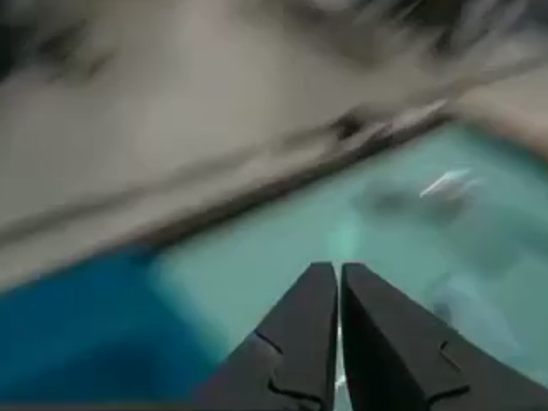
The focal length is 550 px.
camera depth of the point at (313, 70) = 3.33 m
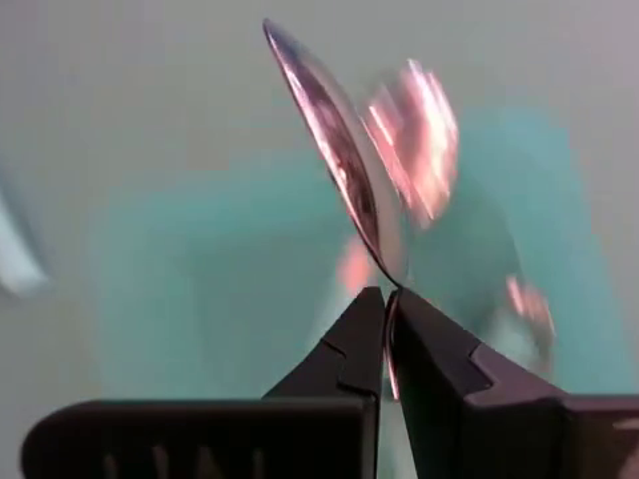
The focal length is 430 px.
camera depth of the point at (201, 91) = 0.27 m
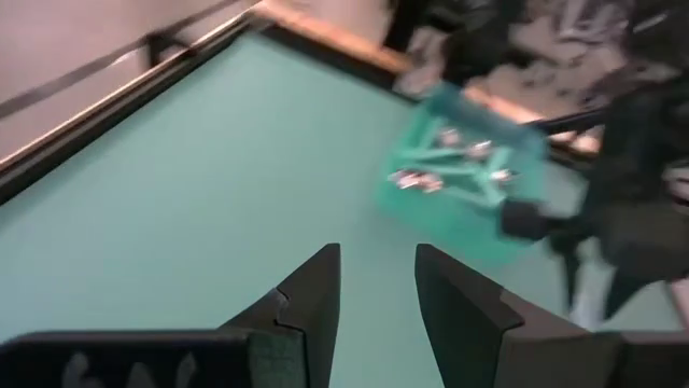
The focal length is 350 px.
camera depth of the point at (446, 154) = 0.51 m
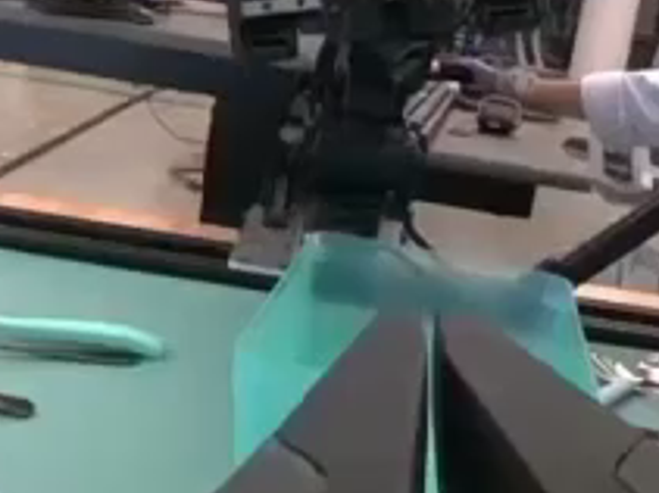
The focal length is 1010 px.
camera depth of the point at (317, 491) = 0.07 m
